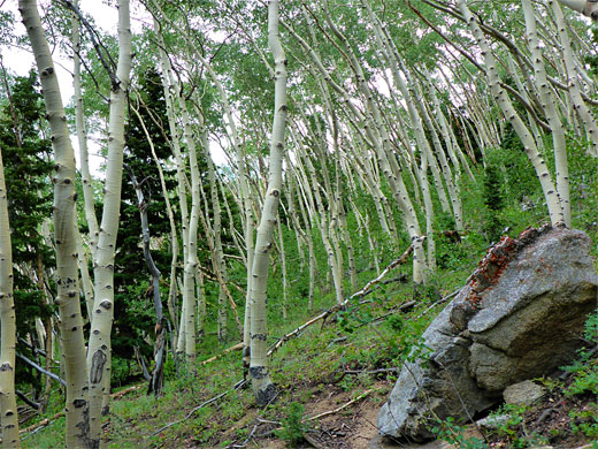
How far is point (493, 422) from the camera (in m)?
3.235
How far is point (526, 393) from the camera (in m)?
3.416
